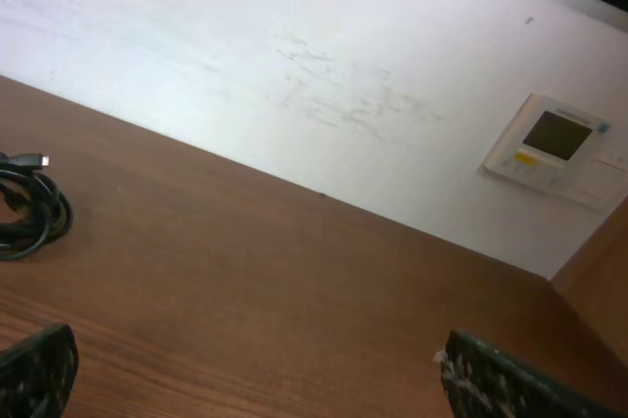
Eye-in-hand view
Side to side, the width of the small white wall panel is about 12.6cm.
